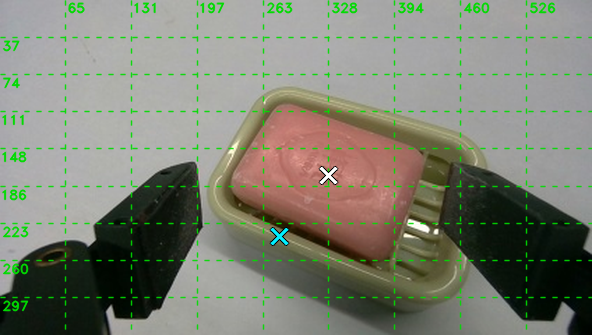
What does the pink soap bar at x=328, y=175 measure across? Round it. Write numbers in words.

Five centimetres

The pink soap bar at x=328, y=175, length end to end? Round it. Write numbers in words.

Eight centimetres

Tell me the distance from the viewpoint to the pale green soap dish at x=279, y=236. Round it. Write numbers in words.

Thirteen centimetres

